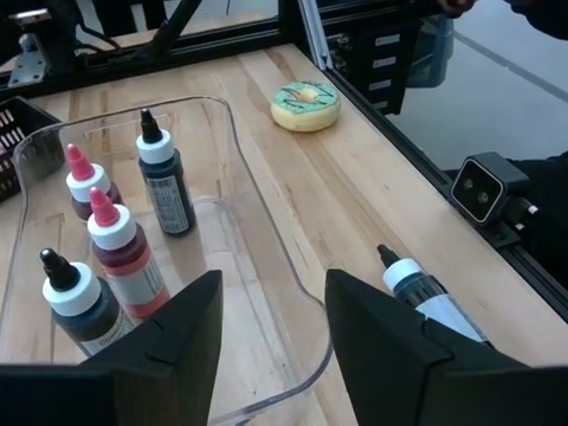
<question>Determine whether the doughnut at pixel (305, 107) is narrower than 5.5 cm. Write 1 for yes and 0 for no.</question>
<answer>0</answer>
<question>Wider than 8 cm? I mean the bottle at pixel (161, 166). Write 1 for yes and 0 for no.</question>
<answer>0</answer>
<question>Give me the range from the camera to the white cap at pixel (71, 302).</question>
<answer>About 20.6 cm.</answer>
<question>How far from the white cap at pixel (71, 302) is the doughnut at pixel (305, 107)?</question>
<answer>About 33.4 cm.</answer>
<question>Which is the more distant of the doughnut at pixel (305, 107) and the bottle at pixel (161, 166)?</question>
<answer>The doughnut.</answer>
